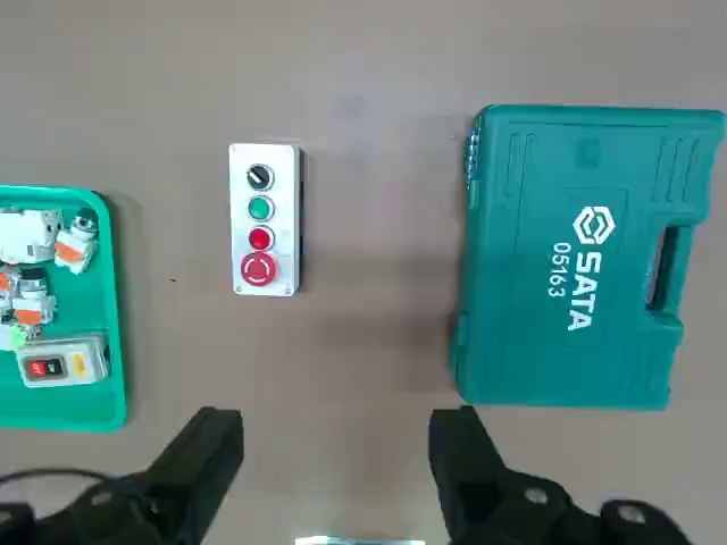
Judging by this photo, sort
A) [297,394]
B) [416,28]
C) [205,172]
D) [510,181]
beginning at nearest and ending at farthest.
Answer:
[510,181] → [416,28] → [205,172] → [297,394]

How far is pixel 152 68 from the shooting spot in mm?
521

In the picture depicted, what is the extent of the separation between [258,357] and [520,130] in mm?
432

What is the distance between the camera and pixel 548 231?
479 millimetres

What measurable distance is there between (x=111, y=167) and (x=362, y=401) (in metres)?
0.449

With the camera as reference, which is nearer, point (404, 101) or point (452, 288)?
point (404, 101)

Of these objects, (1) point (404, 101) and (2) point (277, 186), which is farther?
(1) point (404, 101)

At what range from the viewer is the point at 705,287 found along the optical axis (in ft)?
1.840

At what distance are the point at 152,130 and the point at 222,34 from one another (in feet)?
0.466

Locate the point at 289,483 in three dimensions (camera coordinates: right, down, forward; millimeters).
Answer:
(-115, 305, 648)

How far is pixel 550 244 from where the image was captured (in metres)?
0.482

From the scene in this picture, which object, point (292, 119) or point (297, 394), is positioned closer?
point (292, 119)

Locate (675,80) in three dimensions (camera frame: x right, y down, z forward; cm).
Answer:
(35.8, -22.9, 50.5)

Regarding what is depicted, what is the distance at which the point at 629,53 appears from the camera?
501mm

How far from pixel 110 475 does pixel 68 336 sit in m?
0.230

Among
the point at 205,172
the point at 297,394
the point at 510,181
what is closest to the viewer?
the point at 510,181

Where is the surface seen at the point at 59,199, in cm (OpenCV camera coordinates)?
(-38.4, -9.8, 54.4)

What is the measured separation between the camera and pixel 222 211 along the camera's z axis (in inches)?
21.97

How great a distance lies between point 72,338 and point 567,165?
2.100 feet

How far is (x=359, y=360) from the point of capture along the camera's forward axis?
599 mm

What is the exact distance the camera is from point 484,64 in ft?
1.666

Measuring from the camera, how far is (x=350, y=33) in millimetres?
505

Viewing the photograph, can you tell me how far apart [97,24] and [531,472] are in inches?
31.91
